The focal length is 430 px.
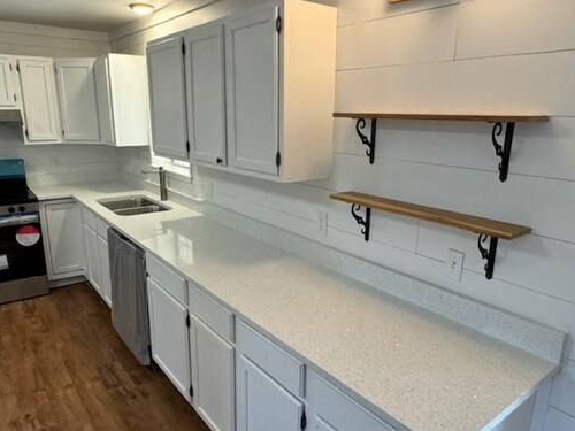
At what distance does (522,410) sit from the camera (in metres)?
1.32

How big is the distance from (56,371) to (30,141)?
7.11 ft

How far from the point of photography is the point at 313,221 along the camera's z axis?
7.12 ft

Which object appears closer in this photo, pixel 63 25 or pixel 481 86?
pixel 481 86

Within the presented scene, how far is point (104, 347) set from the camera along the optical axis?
3015 millimetres

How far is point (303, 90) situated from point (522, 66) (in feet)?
2.78

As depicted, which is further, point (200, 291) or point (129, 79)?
point (129, 79)

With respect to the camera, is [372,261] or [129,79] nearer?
[372,261]

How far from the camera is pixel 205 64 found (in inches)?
88.8

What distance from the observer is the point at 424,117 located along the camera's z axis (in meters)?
1.45

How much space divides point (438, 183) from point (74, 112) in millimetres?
3505

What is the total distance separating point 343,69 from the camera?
187cm

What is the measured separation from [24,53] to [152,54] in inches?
77.8

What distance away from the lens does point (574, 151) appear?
1.21m

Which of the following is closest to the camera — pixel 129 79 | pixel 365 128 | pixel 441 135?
pixel 441 135

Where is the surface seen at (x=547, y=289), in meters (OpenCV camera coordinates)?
(0.80, 0.23, 1.30)

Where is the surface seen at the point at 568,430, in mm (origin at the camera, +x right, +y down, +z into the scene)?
(864, 661, 1296)

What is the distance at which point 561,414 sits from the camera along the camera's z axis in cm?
130

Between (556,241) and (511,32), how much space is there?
65 centimetres

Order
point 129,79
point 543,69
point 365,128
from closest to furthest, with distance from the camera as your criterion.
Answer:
1. point 543,69
2. point 365,128
3. point 129,79

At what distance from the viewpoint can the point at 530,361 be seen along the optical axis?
1.31 m

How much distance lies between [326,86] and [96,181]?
11.2ft

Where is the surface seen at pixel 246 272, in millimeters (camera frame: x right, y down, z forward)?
(-194, 273, 2022)
